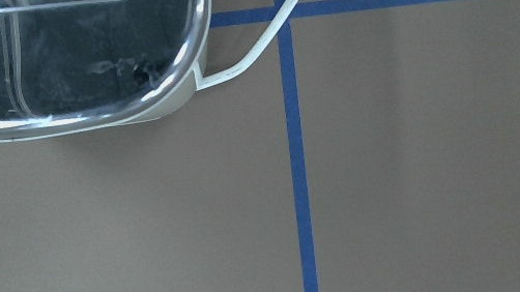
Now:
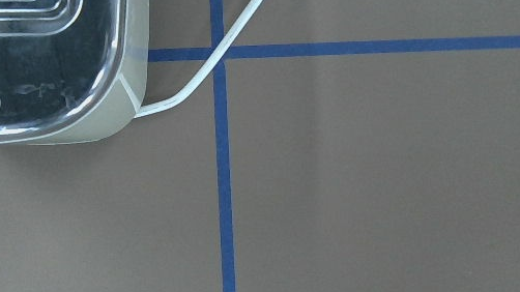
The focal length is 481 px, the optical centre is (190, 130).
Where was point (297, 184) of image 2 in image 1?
[379, 153]
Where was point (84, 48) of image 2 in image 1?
[166, 12]
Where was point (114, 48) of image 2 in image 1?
[200, 12]
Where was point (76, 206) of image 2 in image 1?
[138, 190]
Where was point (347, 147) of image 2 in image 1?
[433, 108]
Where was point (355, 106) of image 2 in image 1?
[441, 61]
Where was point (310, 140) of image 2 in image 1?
[390, 102]
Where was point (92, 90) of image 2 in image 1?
[178, 64]
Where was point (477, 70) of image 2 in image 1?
out of view
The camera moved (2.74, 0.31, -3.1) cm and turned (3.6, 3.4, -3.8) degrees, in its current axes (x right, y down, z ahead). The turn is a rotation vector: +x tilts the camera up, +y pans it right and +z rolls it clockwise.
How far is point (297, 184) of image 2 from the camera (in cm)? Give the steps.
Match in image 1: (379, 153)
Lens distortion: small
Corrected for the turn = (379, 153) rotated by (-3.6, -3.4, 3.8) degrees = (345, 194)
Shift in x = 345 - 297 = 48 px
Pixels from centre = 345 - 190 = 155 px
Depth = (focal length * move right - pixels from centre * move ahead) / shift = (481 * 2.74 - 155 * (-3.1)) / 48 = (1317.94 - (-480.5)) / 48 = 1798.44 / 48 = 37.5 cm
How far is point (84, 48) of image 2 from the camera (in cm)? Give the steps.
Match in image 1: (166, 12)
Lens distortion: small
Corrected for the turn = (166, 12) rotated by (-3.6, -3.4, 3.8) degrees = (145, 41)
Shift in x = 145 - 84 = 61 px
Pixels from centre = 145 - 190 = -45 px
Depth = (focal length * move right - pixels from centre * move ahead) / shift = (481 * 2.74 - (-45) * (-3.1)) / 61 = (1317.94 - 139.5) / 61 = 1178.44 / 61 = 19.3 cm
